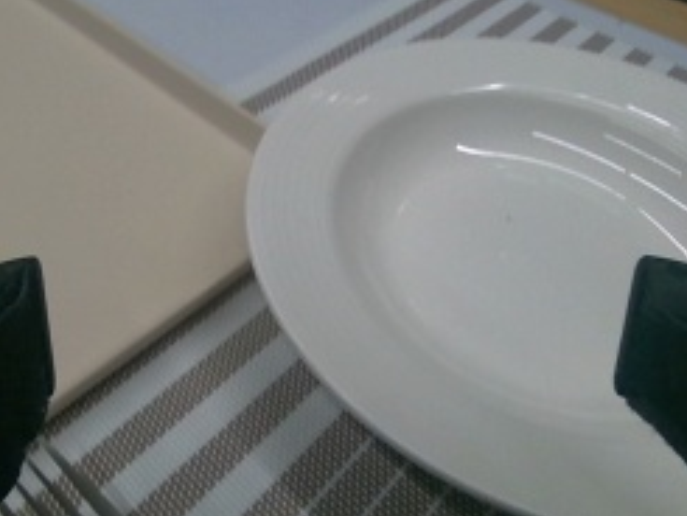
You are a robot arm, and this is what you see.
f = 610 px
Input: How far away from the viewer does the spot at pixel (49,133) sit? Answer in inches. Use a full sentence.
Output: The spot at pixel (49,133) appears at a camera distance of 10.1 inches.
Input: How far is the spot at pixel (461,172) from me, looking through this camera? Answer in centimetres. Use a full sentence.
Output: The spot at pixel (461,172) lies at roughly 25.9 centimetres from the camera.
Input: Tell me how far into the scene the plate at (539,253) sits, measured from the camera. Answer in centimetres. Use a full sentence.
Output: The plate at (539,253) is at a depth of 23.9 centimetres.
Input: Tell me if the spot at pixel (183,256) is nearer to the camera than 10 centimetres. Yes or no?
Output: No
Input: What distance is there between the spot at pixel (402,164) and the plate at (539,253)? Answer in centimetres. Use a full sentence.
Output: The spot at pixel (402,164) and the plate at (539,253) sit about 6.3 centimetres from each other.
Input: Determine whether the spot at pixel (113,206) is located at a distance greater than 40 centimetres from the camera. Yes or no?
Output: No
